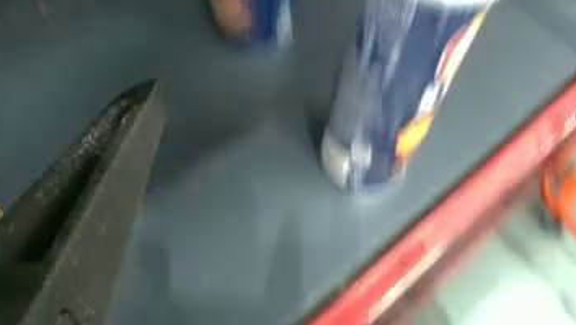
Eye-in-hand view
Is the point at [35, 234] set back farther from the camera than the point at [268, 193]? Answer: no
Determine whether the point at [402, 216] is positioned at a distance of less than 170 millimetres from the camera. Answer: no
Depth reading at the point at [372, 43]? Report lengths in mm. Answer: approximately 237 millimetres
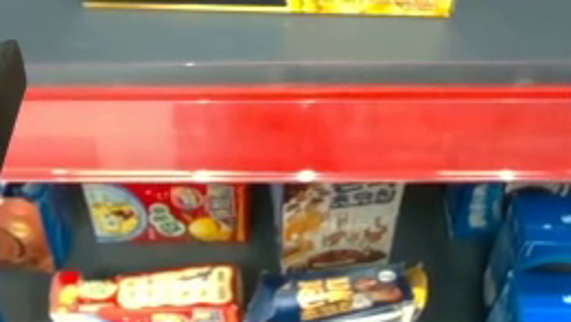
Is the point at [257, 141] set back farther from the camera than the point at [25, 268]? Answer: no
Determine whether the point at [167, 316] is positioned at a distance of less than 300 millimetres from the camera. Answer: no
Depth reading at the point at [167, 279]? Report lengths in mm. Answer: approximately 606 millimetres
